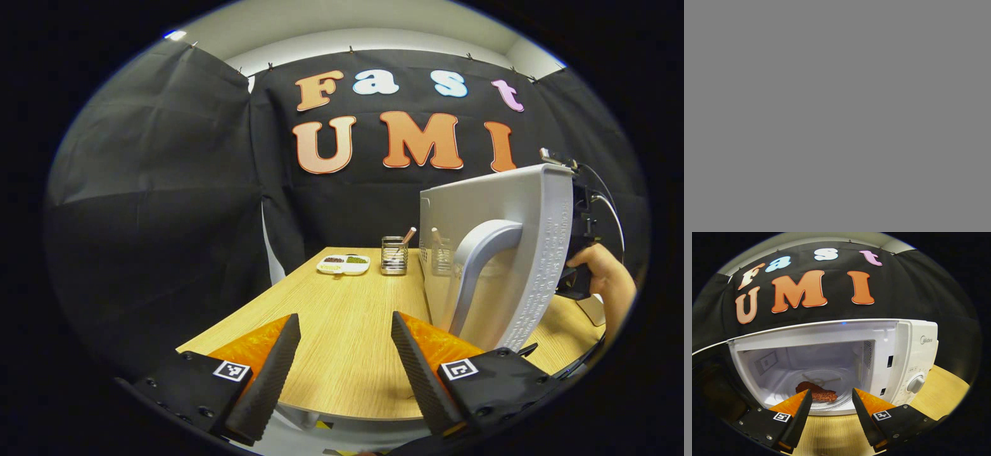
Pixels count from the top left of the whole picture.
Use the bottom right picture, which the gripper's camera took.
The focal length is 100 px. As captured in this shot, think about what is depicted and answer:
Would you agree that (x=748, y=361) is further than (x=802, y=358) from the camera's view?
No

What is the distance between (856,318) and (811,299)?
29.6 cm

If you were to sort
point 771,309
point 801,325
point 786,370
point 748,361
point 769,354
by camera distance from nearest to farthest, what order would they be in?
point 801,325, point 748,361, point 769,354, point 786,370, point 771,309

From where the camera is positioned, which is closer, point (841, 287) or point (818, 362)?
point (818, 362)

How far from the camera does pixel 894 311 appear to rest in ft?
1.912

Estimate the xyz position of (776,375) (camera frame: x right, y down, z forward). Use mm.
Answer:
(-238, 133, 290)

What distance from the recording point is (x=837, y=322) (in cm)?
13.3

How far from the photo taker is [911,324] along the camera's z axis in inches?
4.54

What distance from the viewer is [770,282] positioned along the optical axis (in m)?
0.393

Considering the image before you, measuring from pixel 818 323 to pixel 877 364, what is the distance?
0.120 meters

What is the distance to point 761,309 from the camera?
1.423ft

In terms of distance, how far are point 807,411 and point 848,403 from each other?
14.1cm

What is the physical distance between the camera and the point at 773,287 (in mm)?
414

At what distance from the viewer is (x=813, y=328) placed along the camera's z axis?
13.2cm

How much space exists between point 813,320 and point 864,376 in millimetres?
447

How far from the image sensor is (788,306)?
1.568ft

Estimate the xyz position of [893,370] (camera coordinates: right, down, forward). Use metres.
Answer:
(0.092, 0.050, 0.149)

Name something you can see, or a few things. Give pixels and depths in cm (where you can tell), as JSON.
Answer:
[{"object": "microwave", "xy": [833, 356]}, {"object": "glass plate", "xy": [842, 384]}, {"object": "food", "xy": [817, 393], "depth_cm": 23.3}]
